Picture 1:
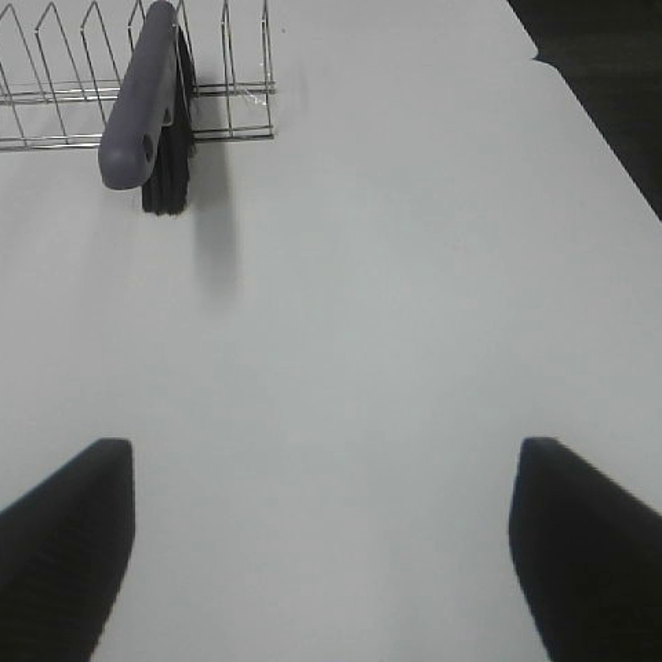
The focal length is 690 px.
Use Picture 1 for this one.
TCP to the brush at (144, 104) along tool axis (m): 0.356
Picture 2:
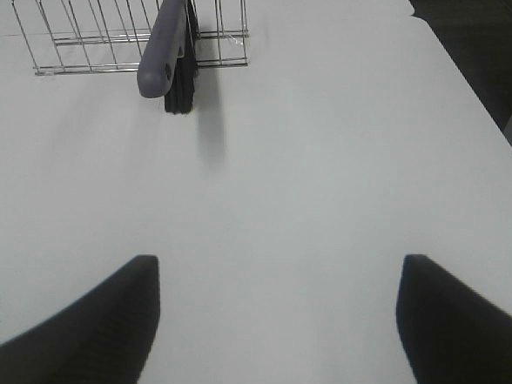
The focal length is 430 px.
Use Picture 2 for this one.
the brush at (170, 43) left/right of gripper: left
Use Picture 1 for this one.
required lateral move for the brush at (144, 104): left
